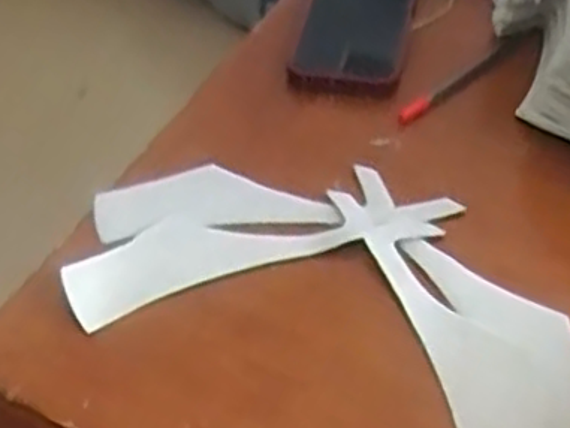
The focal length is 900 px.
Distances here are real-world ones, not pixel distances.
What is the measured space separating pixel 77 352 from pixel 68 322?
0.019 m

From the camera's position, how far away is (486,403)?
18.00 inches

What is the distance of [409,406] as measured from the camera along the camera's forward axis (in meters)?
0.457

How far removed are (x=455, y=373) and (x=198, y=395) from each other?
0.136 m

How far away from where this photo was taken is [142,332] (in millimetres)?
491

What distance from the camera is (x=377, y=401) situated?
0.460 m

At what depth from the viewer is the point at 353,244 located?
52.9 centimetres

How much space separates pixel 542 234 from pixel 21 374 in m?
0.321

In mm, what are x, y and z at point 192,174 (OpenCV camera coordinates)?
(-59, -25, 574)

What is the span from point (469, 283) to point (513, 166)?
114mm

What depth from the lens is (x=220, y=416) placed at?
1.493 feet

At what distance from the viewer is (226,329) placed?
488 millimetres

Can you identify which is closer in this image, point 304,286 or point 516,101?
point 304,286

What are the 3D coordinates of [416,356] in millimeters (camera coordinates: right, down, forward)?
(70, 77, 478)

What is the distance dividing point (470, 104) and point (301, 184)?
0.460 ft

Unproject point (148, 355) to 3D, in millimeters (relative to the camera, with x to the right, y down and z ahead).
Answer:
(-74, 76, 479)

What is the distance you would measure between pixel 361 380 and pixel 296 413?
39 millimetres

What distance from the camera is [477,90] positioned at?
63.4 centimetres

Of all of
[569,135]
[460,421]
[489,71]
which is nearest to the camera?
[460,421]

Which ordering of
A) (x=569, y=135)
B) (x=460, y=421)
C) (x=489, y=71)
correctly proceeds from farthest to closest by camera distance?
(x=489, y=71), (x=569, y=135), (x=460, y=421)

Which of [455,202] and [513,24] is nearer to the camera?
[455,202]

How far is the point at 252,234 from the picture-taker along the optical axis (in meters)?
0.538

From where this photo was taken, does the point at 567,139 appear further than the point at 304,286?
Yes
